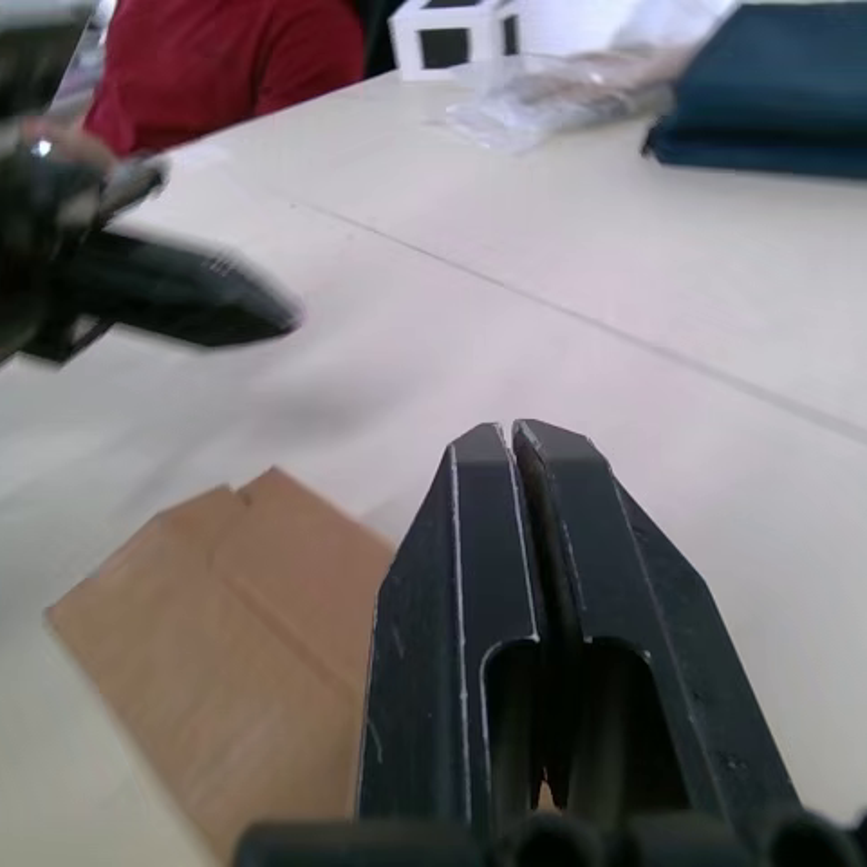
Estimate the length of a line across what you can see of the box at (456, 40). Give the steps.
Physical size: about 13.0 cm
Opposite edges: (392, 40), (519, 40)
Size in pixels = 519 - 392 = 127 px
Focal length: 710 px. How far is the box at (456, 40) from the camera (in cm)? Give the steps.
Distance = focal length * physical size / size in pixels = 710 * 13.0 / 127 = 72.7 cm
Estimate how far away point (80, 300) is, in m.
0.228
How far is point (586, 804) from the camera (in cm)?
6.5
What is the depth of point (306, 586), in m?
0.164
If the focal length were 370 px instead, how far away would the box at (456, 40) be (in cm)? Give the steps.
Distance = focal length * physical size / size in pixels = 370 * 13.0 / 127 = 37.9 cm
